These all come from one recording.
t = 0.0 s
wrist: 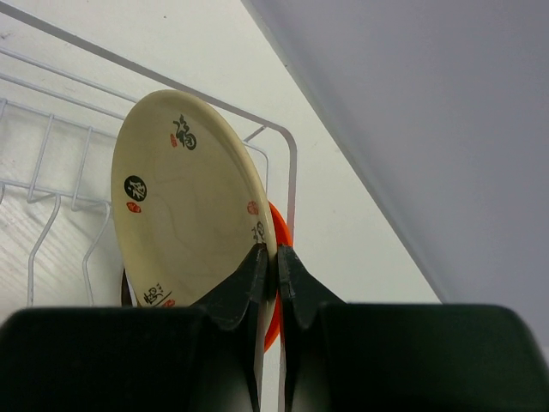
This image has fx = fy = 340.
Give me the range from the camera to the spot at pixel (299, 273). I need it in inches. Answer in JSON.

{"value_in": 4.1}

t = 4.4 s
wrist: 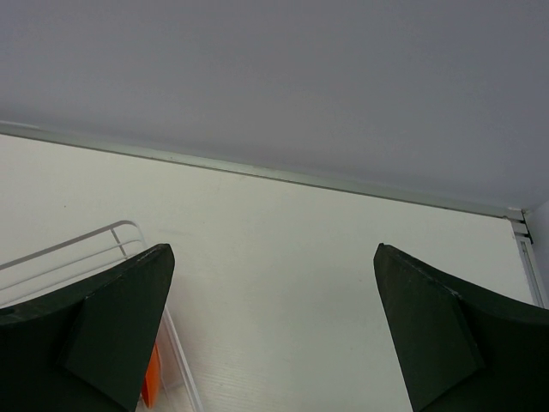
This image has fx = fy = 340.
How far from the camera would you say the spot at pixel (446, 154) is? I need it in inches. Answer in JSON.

{"value_in": 21.8}

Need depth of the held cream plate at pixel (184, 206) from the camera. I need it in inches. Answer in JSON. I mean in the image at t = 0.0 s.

{"value_in": 7.4}

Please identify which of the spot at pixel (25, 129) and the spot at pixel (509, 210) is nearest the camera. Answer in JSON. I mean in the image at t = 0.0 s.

{"value": "spot at pixel (25, 129)"}

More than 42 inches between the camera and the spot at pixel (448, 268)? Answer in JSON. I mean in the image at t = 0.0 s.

{"value": false}

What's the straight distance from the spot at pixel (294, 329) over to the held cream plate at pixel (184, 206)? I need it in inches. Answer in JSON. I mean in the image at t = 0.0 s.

{"value_in": 5.1}

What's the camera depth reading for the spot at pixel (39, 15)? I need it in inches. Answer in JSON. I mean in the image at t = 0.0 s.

{"value_in": 11.7}

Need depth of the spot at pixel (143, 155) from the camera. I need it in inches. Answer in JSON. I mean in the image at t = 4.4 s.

{"value_in": 25.0}

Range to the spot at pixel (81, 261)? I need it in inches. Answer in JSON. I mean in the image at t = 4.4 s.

{"value_in": 19.9}

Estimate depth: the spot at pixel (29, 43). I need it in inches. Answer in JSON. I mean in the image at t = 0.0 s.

{"value_in": 11.4}

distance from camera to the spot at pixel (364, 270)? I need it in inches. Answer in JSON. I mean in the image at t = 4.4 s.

{"value_in": 20.7}

